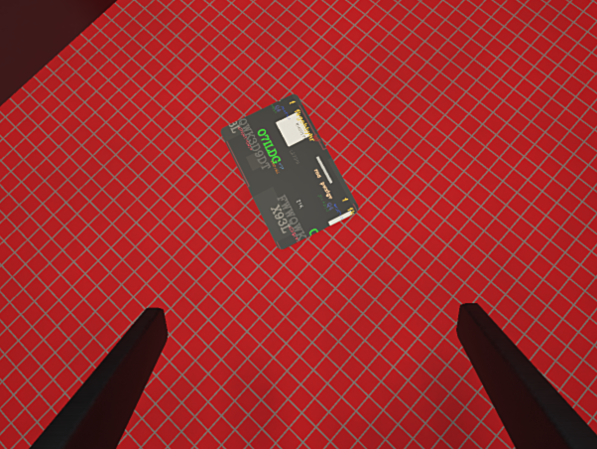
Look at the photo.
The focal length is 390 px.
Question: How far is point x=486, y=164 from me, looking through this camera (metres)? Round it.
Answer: 0.24 m

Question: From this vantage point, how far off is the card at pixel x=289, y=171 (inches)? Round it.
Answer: 9 in

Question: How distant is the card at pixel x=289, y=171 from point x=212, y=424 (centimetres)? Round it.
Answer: 15 cm

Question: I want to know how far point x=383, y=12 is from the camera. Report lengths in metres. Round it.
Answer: 0.26 m

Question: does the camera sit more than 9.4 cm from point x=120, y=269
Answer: yep

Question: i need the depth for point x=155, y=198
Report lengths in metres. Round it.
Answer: 0.24 m

